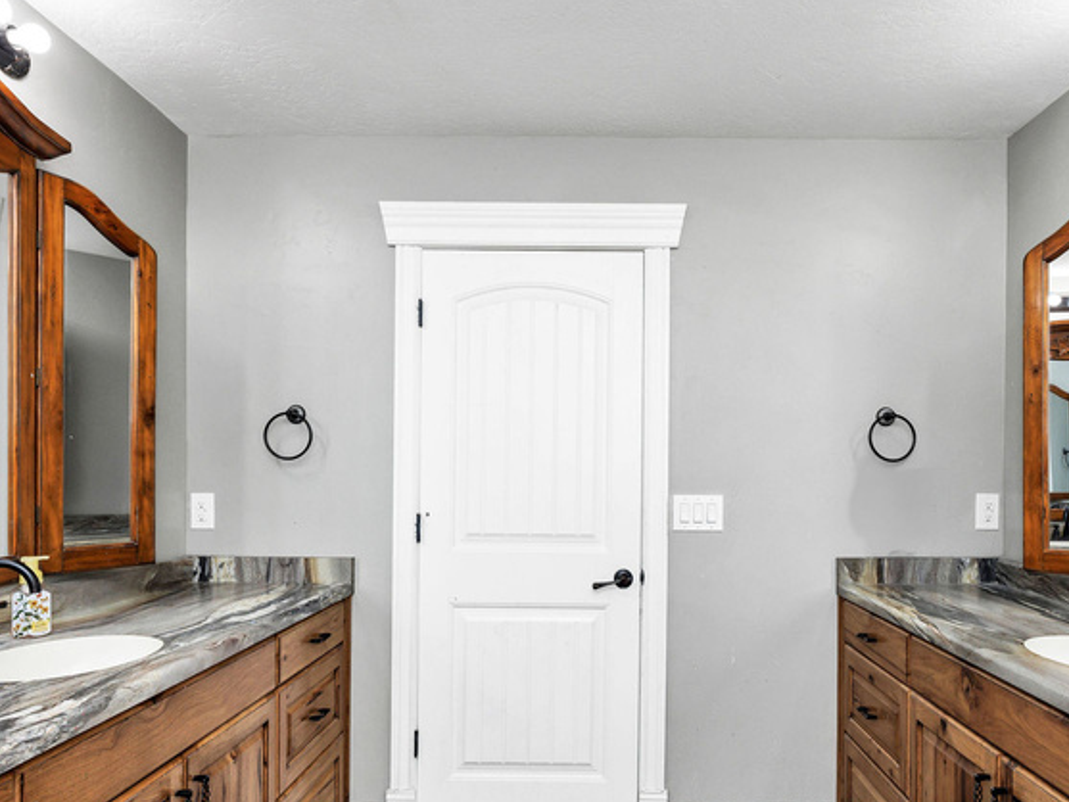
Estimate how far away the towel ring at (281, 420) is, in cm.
268.4
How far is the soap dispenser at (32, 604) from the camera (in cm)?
171.7
